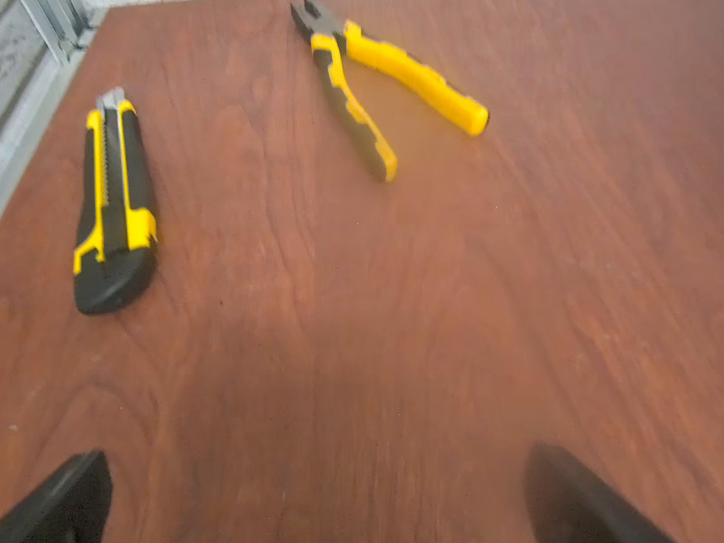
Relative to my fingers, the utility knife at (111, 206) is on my left.
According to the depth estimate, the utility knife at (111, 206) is 9.3in from the camera.
